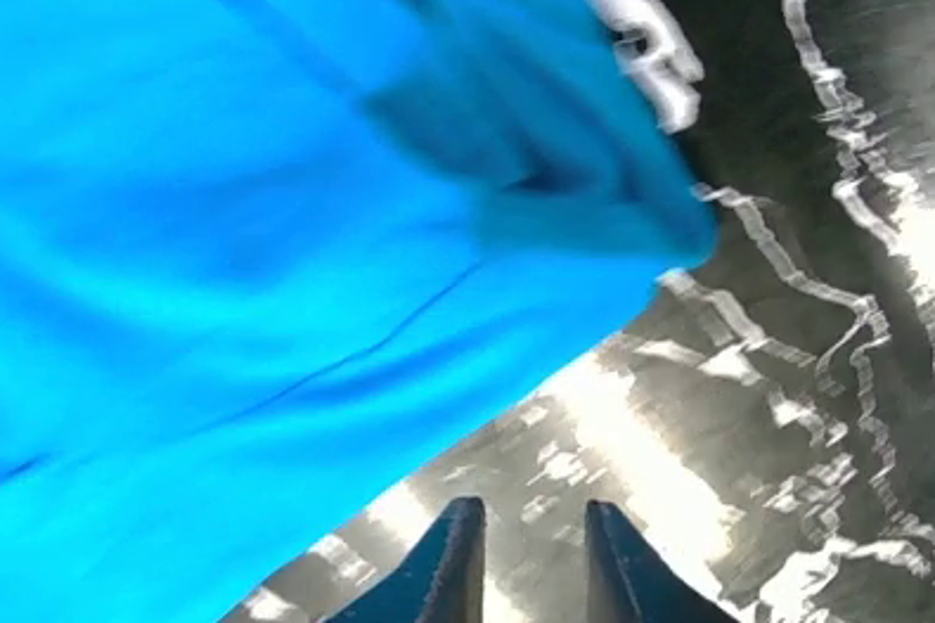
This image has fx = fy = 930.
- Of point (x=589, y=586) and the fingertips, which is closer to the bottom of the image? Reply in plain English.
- Point (x=589, y=586) is nearer the bottom of the image than the fingertips.
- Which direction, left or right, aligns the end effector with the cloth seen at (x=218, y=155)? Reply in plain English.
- Left, I think.
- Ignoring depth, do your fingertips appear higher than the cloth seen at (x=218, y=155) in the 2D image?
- No.
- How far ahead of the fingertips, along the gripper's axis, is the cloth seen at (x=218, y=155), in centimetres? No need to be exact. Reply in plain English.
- 12 centimetres or so.
